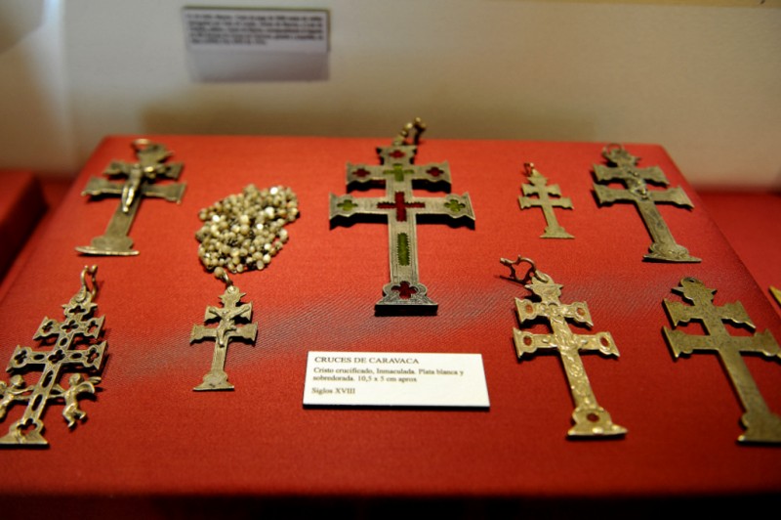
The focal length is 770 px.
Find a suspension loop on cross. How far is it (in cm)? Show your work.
Pixel: (528, 272)
Endpoints: (499, 260), (550, 280)
Size in pixels = √((550 - 499)² + (280 - 260)²) = 55 px
True size ≈ 2.8 cm
Depth = focal length · true size / size in pixels = 770 · 2.8 / 55 = 39.2 cm
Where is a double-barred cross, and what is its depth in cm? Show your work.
Pixel: (567, 352)
Endpoints: (505, 260), (606, 436)
Size in pixels = √((606 - 505)² + (436 - 260)²) = 203 px
True size ≈ 9.5 cm
Depth = focal length · true size / size in pixels = 770 · 9.5 / 203 = 36.0 cm
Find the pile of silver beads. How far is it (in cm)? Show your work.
Pixel: (245, 229)
Endpoints: (201, 261), (295, 194)
Size in pixels = √((295 - 201)² + (261 - 194)²) = 115 px
True size ≈ 6.2 cm
Depth = focal length · true size / size in pixels = 770 · 6.2 / 115 = 41.5 cm
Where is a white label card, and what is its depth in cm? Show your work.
Pixel: (395, 380)
Endpoints: (306, 378), (485, 384)
Size in pixels = √((485 - 306)² + (384 - 378)²) = 179 px
True size ≈ 8.1 cm
Depth = focal length · true size / size in pixels = 770 · 8.1 / 179 = 34.8 cm
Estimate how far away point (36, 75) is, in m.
0.480
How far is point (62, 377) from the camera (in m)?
0.351
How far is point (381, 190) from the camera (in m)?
0.454
